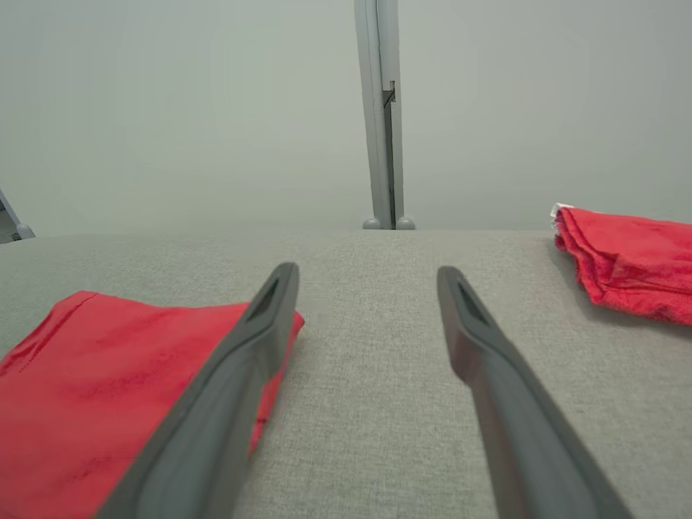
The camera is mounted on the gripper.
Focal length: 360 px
From the surface at column 520, row 285, how far is the red garment at column 78, row 388?
A: 32.8 centimetres B: 15.6 centimetres
A
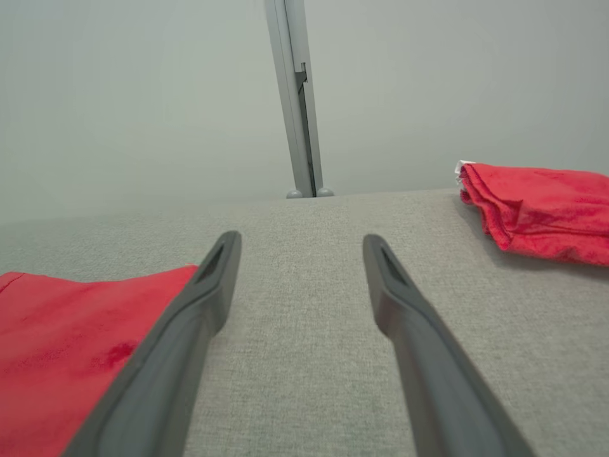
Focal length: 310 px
From the garment at column 28, row 343, how far is the cloth at column 574, row 212?
A: 25.9 centimetres B: 17.2 centimetres C: 39.0 centimetres
C
